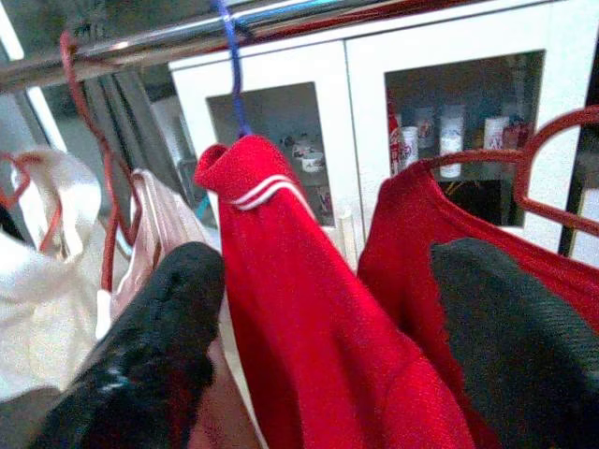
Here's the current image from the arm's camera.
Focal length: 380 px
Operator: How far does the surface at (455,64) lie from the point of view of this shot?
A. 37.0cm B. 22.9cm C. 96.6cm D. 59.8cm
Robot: D. 59.8cm
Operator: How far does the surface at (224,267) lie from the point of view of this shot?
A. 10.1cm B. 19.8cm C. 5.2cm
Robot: A. 10.1cm
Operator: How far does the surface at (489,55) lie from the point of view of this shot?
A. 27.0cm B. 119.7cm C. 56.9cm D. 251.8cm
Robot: C. 56.9cm
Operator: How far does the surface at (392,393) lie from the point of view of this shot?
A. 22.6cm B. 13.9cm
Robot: B. 13.9cm
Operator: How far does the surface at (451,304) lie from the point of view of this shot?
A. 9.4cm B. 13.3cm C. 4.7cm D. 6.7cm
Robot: A. 9.4cm
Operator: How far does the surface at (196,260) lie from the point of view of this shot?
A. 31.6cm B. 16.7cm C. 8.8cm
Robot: C. 8.8cm
